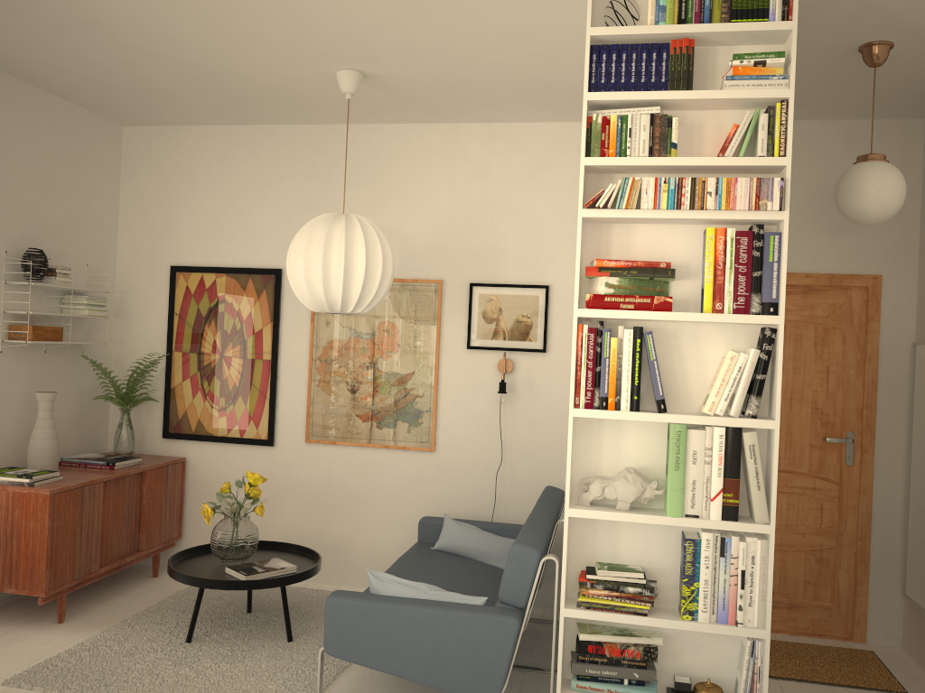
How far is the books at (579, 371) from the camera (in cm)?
297.2
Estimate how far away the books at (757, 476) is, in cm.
284.7
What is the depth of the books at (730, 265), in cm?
287.0
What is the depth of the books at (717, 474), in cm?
287.0
